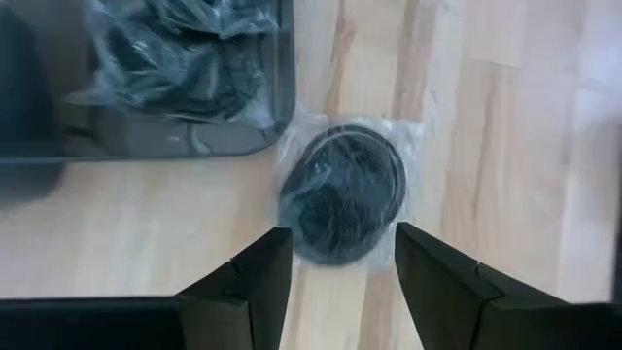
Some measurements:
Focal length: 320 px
Am I right that the plastic-wrapped dark disc seen at (344, 188) is wider than 4 centimetres?

Yes

Estimate depth: the plastic-wrapped dark disc seen at (344, 188). A rough figure will do.

It's 21 centimetres away.

